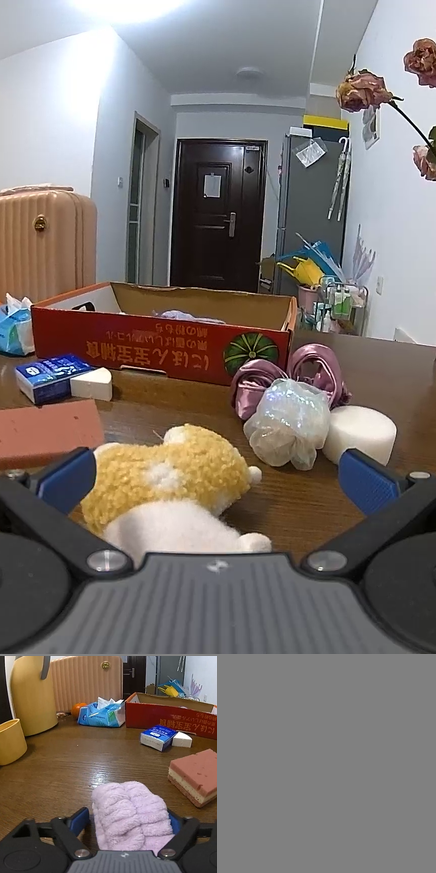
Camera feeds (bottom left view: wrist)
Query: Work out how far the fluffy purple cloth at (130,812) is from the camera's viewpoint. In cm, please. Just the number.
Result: 10.6
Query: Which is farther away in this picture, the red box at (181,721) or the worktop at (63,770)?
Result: red box
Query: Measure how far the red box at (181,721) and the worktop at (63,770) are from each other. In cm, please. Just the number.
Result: 29.2
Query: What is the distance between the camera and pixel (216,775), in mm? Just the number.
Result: 152
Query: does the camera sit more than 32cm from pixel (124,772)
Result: no
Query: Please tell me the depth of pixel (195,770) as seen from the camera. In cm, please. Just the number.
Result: 16.4
